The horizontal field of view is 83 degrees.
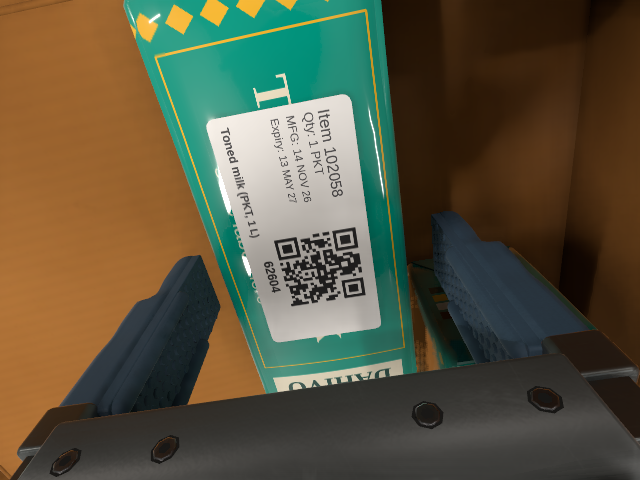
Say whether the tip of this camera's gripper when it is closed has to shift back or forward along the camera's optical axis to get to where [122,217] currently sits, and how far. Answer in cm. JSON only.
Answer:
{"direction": "forward", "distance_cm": 3.0}

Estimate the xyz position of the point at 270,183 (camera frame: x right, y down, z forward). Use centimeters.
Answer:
(-1.4, -1.6, 10.1)

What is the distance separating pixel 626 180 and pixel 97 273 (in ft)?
0.830

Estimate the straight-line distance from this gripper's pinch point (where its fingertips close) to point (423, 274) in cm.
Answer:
6.7

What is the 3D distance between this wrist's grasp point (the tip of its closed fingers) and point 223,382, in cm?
13.5

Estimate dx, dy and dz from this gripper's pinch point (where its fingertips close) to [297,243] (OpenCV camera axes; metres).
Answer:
(-0.006, -0.009, -0.044)

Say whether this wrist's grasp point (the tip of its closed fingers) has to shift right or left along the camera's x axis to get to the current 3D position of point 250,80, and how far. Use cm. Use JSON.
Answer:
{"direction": "left", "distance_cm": 1.7}

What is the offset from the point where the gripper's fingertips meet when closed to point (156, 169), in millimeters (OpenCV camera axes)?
(-79, -44, 22)

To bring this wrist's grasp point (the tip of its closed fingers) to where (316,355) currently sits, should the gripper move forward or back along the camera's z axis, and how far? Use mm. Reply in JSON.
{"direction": "back", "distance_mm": 23}

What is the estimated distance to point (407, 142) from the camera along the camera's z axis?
0.175 meters

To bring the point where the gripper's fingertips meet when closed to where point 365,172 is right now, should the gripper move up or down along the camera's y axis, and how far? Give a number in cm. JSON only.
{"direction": "up", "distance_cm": 2.9}

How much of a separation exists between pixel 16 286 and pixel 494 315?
0.746 ft

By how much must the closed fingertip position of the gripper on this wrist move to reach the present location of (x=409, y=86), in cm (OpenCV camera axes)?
(4.1, -7.9, 1.0)

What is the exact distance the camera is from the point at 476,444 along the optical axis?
51mm

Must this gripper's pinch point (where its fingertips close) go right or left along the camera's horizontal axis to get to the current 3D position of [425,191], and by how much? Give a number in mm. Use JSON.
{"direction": "right", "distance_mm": 55}

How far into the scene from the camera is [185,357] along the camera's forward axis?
0.124 meters

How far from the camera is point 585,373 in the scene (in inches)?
2.63

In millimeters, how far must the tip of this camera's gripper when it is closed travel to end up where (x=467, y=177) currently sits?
91

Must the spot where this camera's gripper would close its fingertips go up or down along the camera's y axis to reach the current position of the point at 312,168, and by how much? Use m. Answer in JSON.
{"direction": "up", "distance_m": 0.029}

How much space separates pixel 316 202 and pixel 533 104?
0.426 feet
